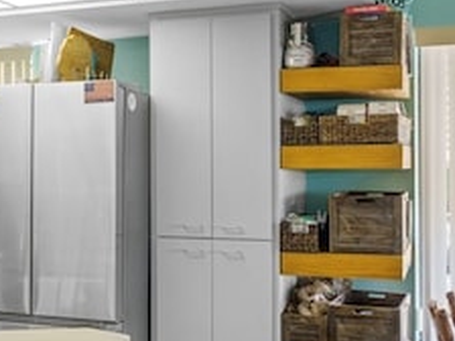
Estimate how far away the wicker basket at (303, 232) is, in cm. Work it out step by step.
Edges: (279, 234), (327, 234)
Actual span ≈ 21.9 cm
Span in pixels = 327 - 279 = 48 px
Focal length ≈ 730 px
Depth = focal length × actual span / span in pixels = 730 × 21.9 / 48 = 333.1 cm
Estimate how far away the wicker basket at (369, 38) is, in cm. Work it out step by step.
Edges: (339, 38), (407, 38)
Actual span ≈ 29.9 cm
Span in pixels = 407 - 339 = 68 px
Depth = focal length × actual span / span in pixels = 730 × 29.9 / 68 = 321.0 cm
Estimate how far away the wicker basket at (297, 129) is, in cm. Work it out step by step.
Edges: (280, 129), (318, 129)
Actual span ≈ 17.7 cm
Span in pixels = 318 - 280 = 38 px
Depth = focal length × actual span / span in pixels = 730 × 17.7 / 38 = 340.0 cm
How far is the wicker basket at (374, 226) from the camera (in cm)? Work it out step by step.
Edges: (328, 223), (410, 223)
Actual span ≈ 36.8 cm
Span in pixels = 410 - 328 = 82 px
Depth = focal length × actual span / span in pixels = 730 × 36.8 / 82 = 327.6 cm
